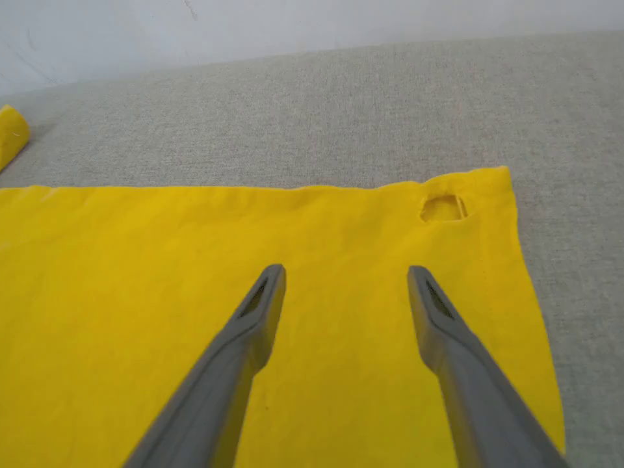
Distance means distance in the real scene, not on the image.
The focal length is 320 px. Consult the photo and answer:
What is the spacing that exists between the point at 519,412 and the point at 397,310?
0.067 m

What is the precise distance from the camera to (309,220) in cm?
15.5

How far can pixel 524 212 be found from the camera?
0.140m

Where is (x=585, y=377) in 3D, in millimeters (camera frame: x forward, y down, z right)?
(101, 51, 96)

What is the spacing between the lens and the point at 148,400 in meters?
0.126

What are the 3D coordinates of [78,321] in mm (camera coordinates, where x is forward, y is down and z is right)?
(151, 39, -104)

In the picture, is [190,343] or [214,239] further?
[214,239]

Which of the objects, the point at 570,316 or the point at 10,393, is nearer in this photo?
the point at 570,316

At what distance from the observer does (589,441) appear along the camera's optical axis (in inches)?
3.64

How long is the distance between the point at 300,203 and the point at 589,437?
144 mm

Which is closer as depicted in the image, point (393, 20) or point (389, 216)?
point (389, 216)

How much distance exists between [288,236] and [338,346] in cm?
5.6

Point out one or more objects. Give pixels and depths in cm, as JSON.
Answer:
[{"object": "garment", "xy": [94, 312], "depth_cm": 15.2}]

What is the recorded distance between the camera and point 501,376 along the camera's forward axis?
66 mm

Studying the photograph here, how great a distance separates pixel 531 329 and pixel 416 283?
5.5 centimetres

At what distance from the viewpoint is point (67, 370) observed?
140 mm

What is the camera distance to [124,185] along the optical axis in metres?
0.199

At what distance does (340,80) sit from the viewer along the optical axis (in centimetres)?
22.8
